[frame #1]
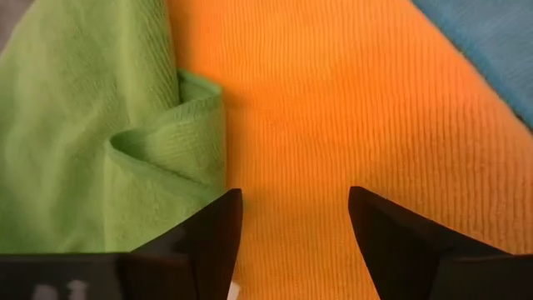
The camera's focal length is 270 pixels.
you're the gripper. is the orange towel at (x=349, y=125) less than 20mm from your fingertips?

no

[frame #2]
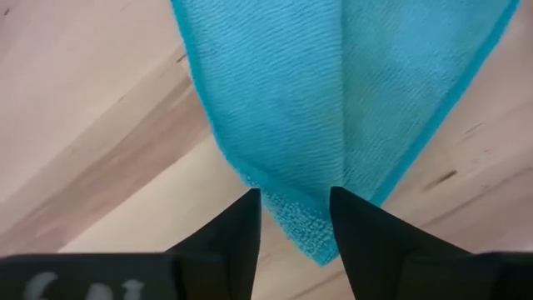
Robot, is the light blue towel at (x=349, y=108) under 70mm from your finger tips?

yes

